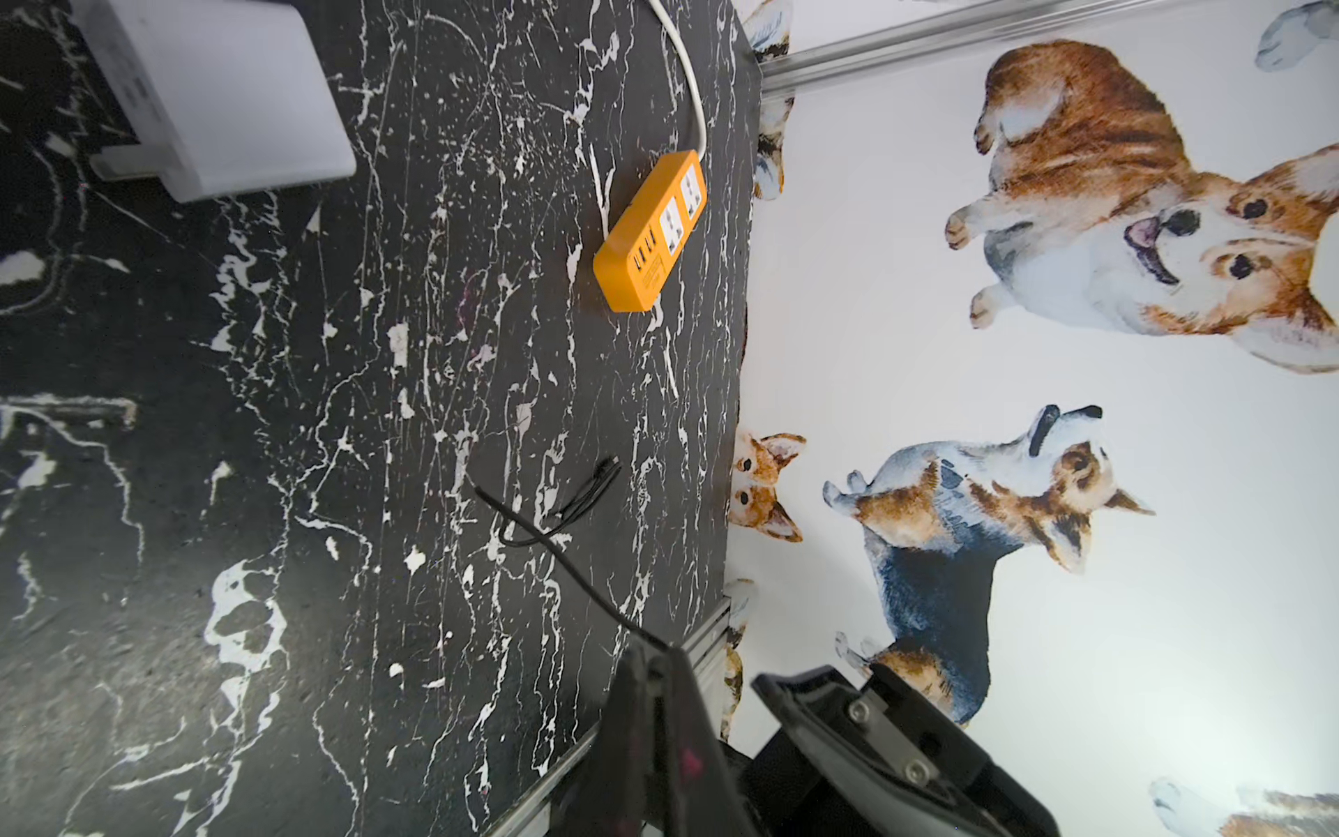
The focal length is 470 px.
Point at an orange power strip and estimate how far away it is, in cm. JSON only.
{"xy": [644, 245], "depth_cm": 35.5}
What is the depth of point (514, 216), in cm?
28.1
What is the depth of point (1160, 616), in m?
0.503
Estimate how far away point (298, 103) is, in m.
0.160
